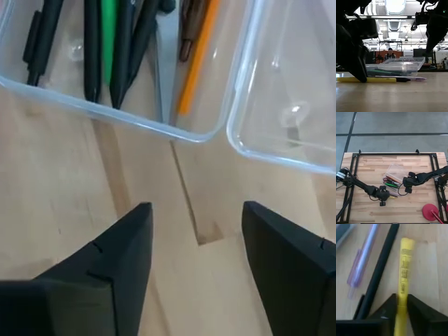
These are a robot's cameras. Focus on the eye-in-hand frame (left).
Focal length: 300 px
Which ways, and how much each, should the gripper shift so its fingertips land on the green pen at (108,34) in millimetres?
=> Move 51mm to the left, 68mm up and 101mm forward.
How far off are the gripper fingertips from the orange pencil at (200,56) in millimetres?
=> 126mm.
